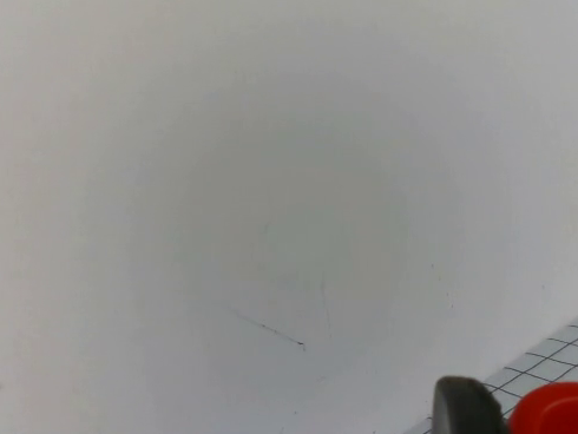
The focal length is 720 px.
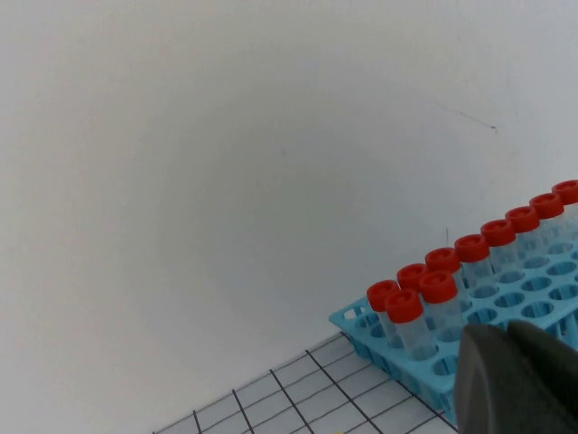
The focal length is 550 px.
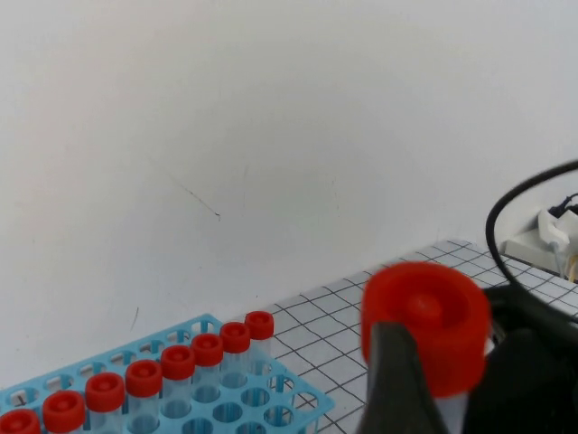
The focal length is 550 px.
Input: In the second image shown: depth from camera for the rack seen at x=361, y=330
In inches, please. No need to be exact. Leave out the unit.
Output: 22
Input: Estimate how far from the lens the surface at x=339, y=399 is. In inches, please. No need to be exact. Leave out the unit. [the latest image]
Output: 23
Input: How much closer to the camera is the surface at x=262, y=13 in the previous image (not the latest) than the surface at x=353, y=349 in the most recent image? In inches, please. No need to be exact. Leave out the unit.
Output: 4
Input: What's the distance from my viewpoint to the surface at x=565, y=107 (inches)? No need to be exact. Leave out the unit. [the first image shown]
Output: 35
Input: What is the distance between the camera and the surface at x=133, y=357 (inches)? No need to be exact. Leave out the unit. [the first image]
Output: 23
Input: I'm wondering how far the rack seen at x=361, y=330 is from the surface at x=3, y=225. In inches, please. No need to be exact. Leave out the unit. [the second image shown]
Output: 14
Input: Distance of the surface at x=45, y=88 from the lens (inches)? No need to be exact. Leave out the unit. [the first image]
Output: 20
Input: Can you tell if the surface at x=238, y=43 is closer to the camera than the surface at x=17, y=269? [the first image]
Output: no
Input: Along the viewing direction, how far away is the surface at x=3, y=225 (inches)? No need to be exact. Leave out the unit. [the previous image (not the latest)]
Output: 21
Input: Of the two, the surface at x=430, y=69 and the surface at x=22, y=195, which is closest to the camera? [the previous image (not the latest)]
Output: surface at x=22, y=195
